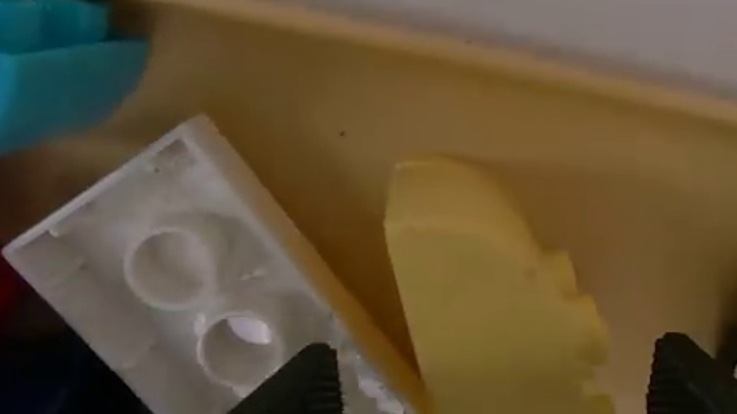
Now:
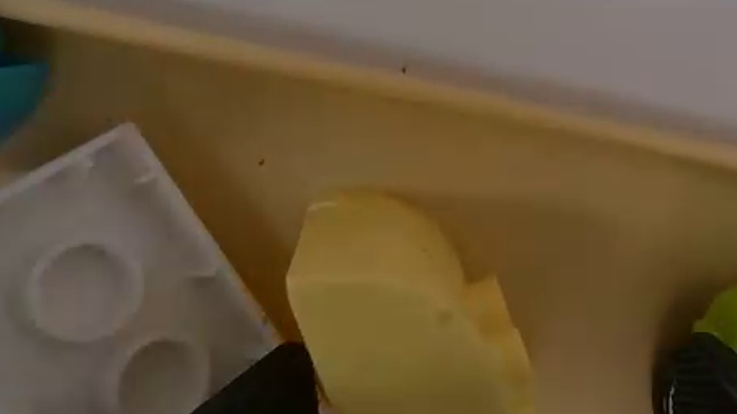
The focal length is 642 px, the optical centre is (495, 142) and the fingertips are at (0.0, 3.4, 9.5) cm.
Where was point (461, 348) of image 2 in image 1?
[543, 307]
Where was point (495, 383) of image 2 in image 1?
[571, 349]
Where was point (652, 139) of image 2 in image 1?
[719, 109]
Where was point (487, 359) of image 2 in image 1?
[566, 320]
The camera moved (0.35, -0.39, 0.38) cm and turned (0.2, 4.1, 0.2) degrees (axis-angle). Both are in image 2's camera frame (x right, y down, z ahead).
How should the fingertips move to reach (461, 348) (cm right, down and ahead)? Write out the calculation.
In image 1: (543, 307)
Lens distortion: small
Corrected for the turn = (543, 307) rotated by (-0.2, -4.1, -0.2) degrees = (498, 309)
Parallax in y = 309 − 348 = -39 px
Pixels from centre = 309 − 142 = 167 px
Depth = (focal length × move down − pixels from centre × move ahead) ÷ parallax = (642 × (-0.39) − 167 × 0.38) ÷ (-39) = (-250.38 − 63.46) ÷ (-39) = -313.84 ÷ (-39) = 8.0 cm
Right of the camera = (x − centre x) × depth ÷ focal length = (461 − 495) × 8.0 ÷ 642 = -0.4 cm
Down from the camera = (y − centre y) × depth ÷ focal length = (348 − 142) × 8.0 ÷ 642 = 2.6 cm
Offset = (right, down, depth) − fingertips = (-0.4, 2.6, 8.0) − (0.0, 3.4, 9.5) = (-0.4, -0.8, -1.5) cm
Is that point where the fingertips would close? maybe
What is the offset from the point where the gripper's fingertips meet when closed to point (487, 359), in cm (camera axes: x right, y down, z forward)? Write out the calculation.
In image 1: (566, 320)
Lens distortion: small
Corrected for the turn = (566, 320) rotated by (-0.2, -4.1, -0.2) degrees = (520, 321)
Parallax in y = 321 − 359 = -38 px
Pixels from centre = 321 − 142 = 179 px
Depth = (focal length × move down − pixels from centre × move ahead) ÷ parallax = (642 × (-0.39) − 179 × 0.38) ÷ (-38) = (-250.38 − 68.02) ÷ (-38) = -318.4 ÷ (-38) = 8.4 cm
Right of the camera = (x − centre x) × depth ÷ focal length = (487 − 495) × 8.4 ÷ 642 = -0.1 cm
Down from the camera = (y − centre y) × depth ÷ focal length = (359 − 142) × 8.4 ÷ 642 = 2.8 cm
Offset = (right, down, depth) − fingertips = (-0.1, 2.8, 8.4) − (0.0, 3.4, 9.5) = (-0.1, -0.6, -1.1) cm
Is that point where the fingertips would close? maybe
